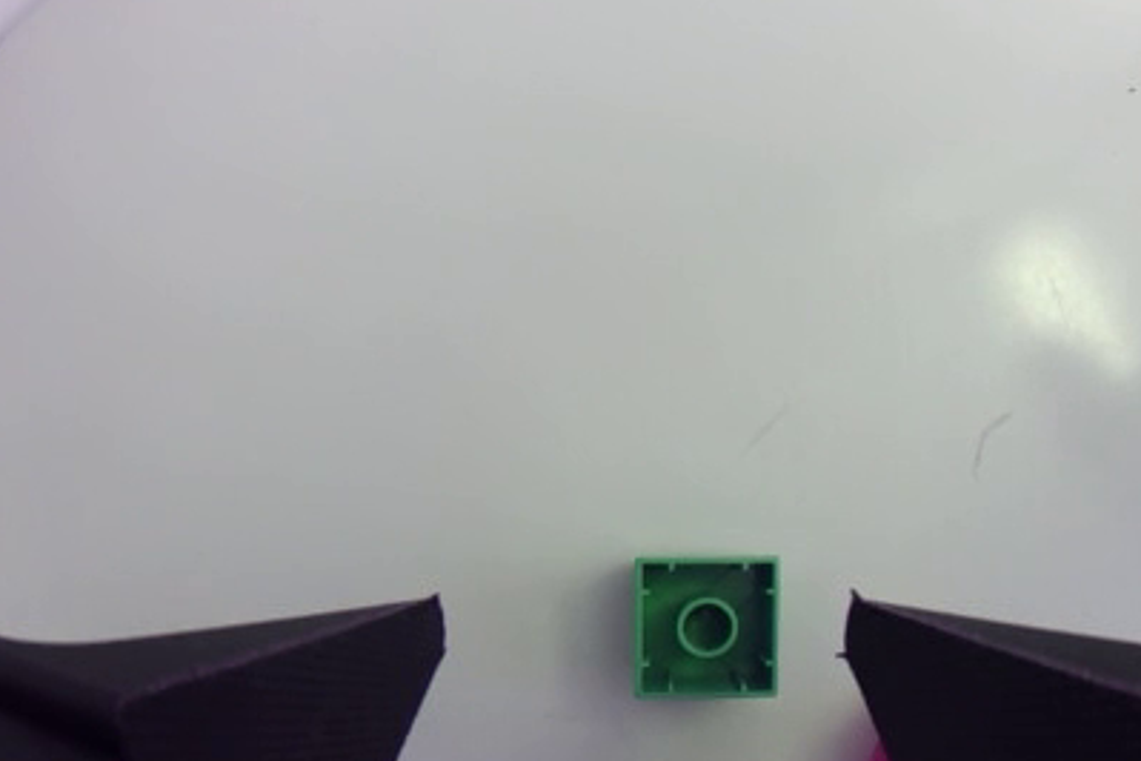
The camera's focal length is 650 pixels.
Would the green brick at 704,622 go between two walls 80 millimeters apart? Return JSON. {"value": true}
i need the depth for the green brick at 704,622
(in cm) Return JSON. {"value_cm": 14.1}
